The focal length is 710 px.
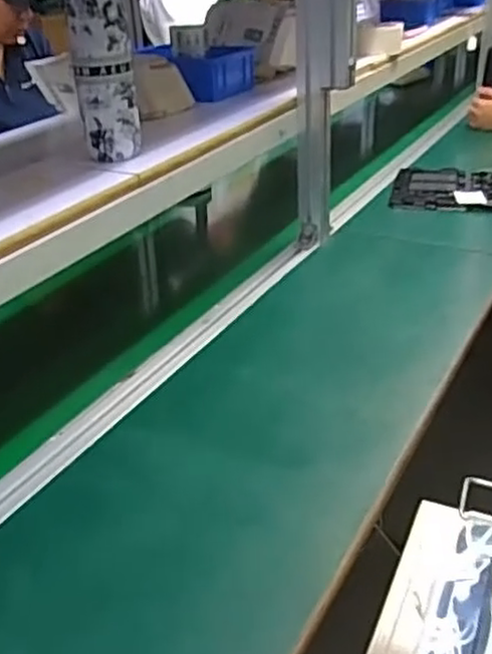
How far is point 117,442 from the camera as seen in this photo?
69.2 centimetres

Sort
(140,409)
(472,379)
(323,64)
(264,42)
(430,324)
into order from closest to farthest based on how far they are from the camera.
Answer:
(140,409) < (430,324) < (323,64) < (264,42) < (472,379)

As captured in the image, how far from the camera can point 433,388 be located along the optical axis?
0.800m

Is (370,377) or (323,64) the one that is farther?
(323,64)

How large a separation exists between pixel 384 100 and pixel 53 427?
1.778 metres

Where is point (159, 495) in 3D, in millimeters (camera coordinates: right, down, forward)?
(-79, 153, 633)

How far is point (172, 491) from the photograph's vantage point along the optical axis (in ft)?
2.085

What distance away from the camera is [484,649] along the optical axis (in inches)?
19.62

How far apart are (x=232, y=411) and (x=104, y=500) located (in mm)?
160

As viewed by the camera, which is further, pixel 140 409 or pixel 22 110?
pixel 22 110

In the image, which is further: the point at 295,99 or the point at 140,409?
the point at 295,99

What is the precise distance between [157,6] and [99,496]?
1.616 metres

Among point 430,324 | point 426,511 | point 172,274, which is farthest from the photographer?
point 172,274

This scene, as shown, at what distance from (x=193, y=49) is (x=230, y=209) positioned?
1167mm

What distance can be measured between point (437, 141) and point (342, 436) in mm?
1187

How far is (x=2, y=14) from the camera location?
143.2cm

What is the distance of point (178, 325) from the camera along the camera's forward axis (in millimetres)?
929

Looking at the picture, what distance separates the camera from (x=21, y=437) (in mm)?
756

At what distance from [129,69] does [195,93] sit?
0.845 feet

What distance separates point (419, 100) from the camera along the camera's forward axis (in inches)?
91.51

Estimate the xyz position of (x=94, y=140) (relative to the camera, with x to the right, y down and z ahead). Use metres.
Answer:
(-0.173, -0.212, 0.805)

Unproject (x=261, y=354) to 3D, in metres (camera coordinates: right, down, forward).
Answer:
(0.017, 0.032, 0.816)

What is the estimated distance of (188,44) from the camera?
109.9 cm
